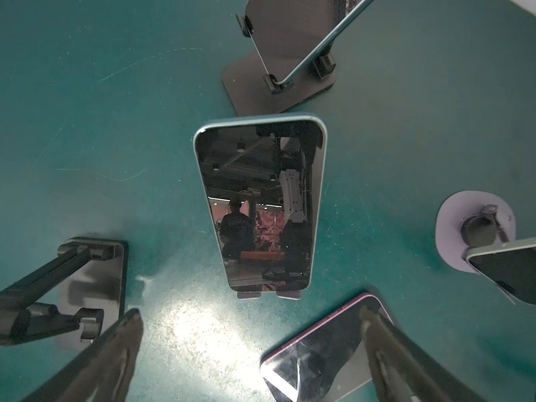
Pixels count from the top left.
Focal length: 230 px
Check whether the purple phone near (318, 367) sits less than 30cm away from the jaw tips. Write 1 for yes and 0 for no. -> 1
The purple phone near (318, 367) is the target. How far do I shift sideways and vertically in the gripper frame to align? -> right: 7.4cm, down: 17.5cm
